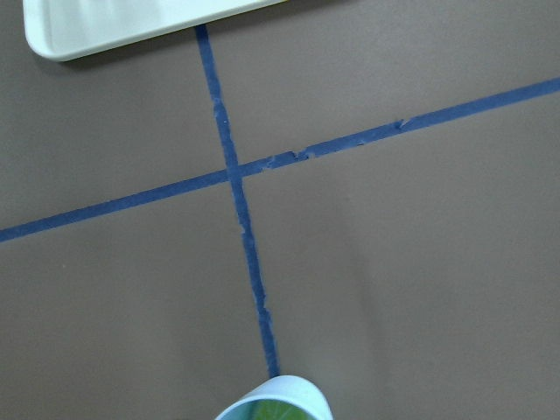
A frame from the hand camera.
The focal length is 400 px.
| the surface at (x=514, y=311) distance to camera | 27.4 cm |
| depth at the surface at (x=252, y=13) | 33.3 cm |
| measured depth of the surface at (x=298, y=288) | 29.6 cm |
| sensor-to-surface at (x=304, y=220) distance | 30.2 cm |
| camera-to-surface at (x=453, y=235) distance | 28.6 cm |
